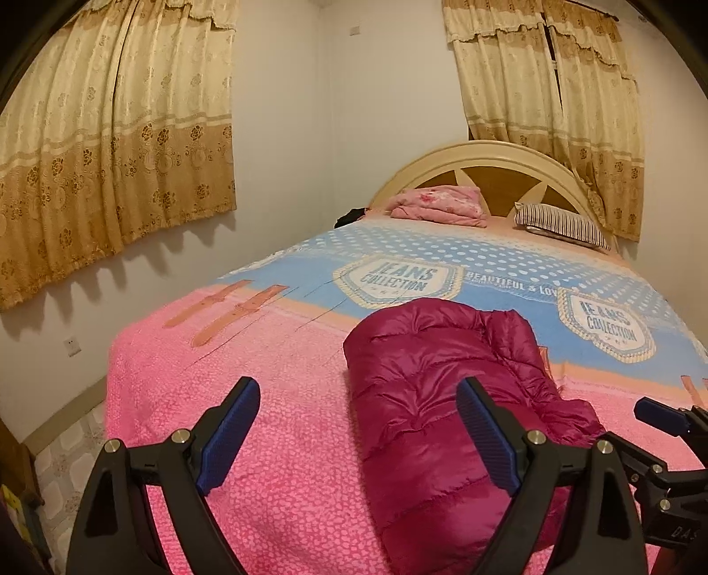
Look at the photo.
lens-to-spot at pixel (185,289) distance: 4 ft
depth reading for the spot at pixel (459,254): 3 ft
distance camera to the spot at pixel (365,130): 6 ft
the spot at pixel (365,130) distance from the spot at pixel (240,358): 7 ft
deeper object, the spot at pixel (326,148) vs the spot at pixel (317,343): the spot at pixel (326,148)
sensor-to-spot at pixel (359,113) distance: 6 ft
